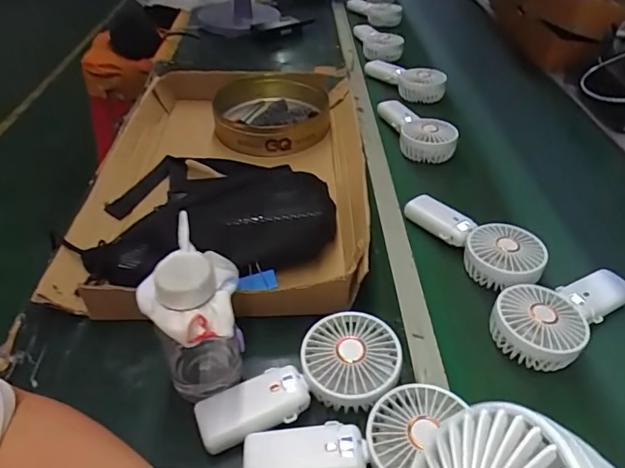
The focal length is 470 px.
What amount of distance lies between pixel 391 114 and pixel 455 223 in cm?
28.4

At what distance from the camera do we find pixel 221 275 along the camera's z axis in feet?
1.22

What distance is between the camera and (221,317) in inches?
14.08

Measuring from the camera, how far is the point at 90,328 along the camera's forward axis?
0.48 metres

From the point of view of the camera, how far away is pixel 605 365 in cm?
49.8

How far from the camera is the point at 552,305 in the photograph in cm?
48.2

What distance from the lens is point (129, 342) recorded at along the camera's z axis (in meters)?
0.47

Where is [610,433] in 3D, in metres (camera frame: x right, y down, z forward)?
(0.305, 0.204, 0.483)

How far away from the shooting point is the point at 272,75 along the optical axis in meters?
0.78

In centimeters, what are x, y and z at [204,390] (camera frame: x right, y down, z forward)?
(-9.6, 13.9, 41.6)

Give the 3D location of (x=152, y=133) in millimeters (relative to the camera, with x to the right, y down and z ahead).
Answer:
(-263, -165, 775)

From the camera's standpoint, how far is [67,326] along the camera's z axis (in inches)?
18.72

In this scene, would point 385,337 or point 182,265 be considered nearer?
point 182,265

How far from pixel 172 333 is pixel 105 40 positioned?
4.274 feet

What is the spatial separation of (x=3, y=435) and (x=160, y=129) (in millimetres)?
560

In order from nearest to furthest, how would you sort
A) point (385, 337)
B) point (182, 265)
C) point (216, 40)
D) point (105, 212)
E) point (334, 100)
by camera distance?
point (182, 265) < point (385, 337) < point (105, 212) < point (334, 100) < point (216, 40)

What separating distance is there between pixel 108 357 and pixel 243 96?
1.669ft

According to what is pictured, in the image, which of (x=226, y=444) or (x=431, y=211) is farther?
(x=431, y=211)

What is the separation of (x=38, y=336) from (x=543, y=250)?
548mm

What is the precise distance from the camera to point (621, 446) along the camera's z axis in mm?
471

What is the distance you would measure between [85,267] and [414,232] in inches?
16.33

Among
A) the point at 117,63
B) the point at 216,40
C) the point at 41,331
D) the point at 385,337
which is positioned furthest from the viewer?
the point at 117,63

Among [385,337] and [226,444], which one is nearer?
[226,444]
